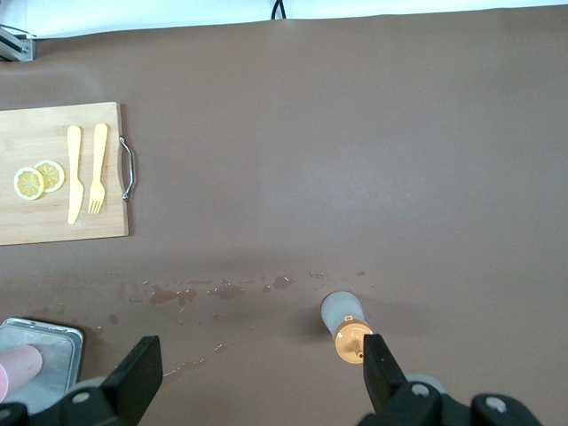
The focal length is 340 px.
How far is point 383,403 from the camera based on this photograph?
117mm

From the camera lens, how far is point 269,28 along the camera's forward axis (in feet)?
2.021

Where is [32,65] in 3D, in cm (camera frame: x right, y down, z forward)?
(-47.1, -27.7, 63.1)

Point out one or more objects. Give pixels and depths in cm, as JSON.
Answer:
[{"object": "pink cup", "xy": [16, 367], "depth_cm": 51.9}, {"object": "sauce bottle", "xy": [345, 322], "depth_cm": 45.7}]

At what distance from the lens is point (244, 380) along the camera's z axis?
60.8cm

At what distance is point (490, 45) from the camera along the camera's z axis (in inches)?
23.60

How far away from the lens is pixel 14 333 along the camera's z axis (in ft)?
1.920

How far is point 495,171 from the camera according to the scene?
596mm

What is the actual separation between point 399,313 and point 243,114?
0.447 m

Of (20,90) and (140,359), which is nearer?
(140,359)

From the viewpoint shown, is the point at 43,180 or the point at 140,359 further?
the point at 43,180

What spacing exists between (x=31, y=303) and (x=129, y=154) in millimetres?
328

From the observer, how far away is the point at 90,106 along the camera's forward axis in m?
0.611

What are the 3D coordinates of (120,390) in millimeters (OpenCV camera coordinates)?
(-55, 59, 113)

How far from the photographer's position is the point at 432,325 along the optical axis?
596 millimetres

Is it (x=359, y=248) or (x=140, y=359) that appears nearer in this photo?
(x=140, y=359)

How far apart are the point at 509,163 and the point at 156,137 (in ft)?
2.061

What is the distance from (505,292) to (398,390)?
601 millimetres
